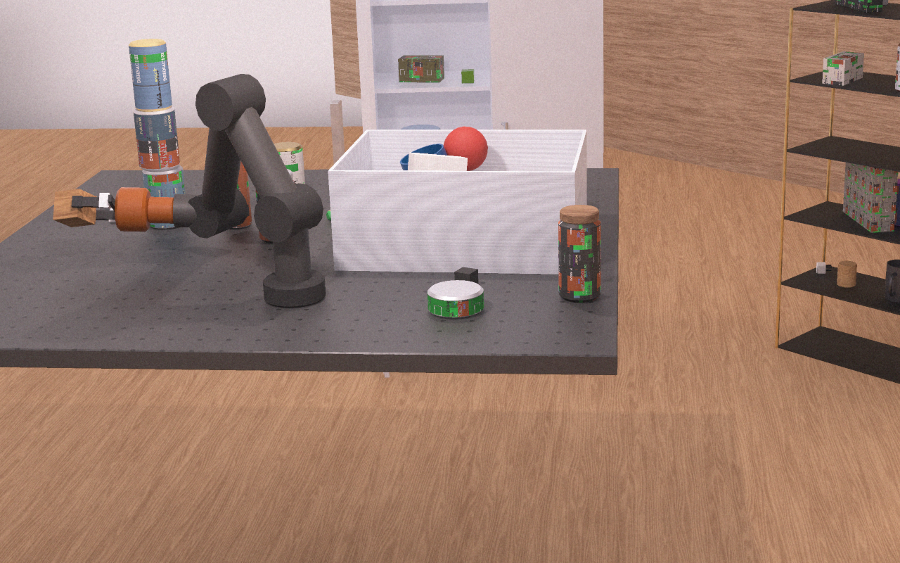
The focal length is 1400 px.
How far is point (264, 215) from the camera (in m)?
2.128
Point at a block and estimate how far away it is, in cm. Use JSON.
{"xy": [70, 213], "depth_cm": 235.7}
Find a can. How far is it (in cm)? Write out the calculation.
Location: (150, 74)
Edge pixels: (146, 39), (154, 111)
Size in pixels = sqrt((154 - 146)^2 + (111 - 39)^2) = 72 px
Physical size: about 13.0 cm
Distance = focal length * physical size / size in pixels = 1400 * 13.0 / 72 = 252.8 cm
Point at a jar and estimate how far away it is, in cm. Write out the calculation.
Location: (579, 253)
Edge pixels: (579, 205), (579, 302)
Size in pixels = 302 - 205 = 97 px
Physical size: about 14.7 cm
Distance = focal length * physical size / size in pixels = 1400 * 14.7 / 97 = 212.2 cm
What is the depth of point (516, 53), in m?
3.898
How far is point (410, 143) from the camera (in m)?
2.539
